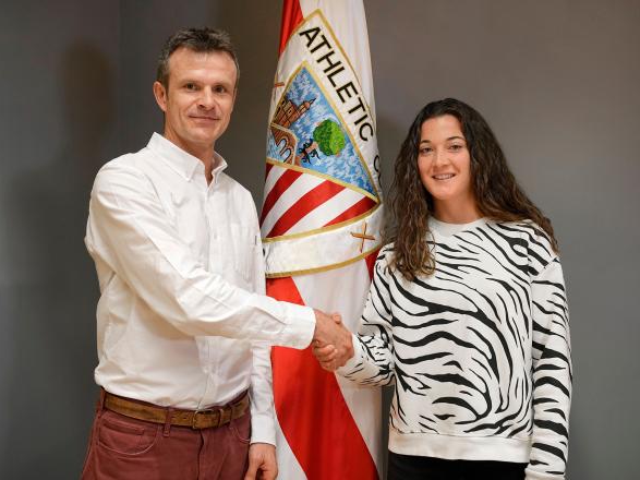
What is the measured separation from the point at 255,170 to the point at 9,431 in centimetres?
130

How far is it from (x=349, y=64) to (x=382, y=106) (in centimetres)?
50

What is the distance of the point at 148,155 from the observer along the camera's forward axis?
1.55m

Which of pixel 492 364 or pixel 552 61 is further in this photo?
pixel 552 61

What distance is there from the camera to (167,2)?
2725 millimetres

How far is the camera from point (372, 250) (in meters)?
1.90

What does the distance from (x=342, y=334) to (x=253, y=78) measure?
4.53 feet

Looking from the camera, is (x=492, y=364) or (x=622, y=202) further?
(x=622, y=202)

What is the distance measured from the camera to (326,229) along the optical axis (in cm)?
185

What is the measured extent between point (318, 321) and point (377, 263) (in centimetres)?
32

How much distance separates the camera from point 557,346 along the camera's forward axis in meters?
1.56

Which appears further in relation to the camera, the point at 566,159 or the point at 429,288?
the point at 566,159

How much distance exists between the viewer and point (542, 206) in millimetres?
2132

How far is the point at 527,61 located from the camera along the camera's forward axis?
84.8 inches

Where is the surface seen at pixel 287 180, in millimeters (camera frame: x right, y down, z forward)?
(-97, -177, 1906)

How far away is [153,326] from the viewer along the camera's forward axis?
57.0 inches

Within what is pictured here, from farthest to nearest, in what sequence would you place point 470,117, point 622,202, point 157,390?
point 622,202
point 470,117
point 157,390

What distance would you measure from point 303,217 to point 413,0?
102cm

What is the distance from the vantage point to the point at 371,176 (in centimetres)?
192

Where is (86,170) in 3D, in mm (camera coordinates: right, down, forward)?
(-875, -260, 2399)

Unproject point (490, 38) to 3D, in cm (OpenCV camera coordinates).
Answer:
(59, -69, 221)

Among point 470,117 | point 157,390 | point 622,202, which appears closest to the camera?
point 157,390

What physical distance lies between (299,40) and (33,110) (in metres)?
0.93
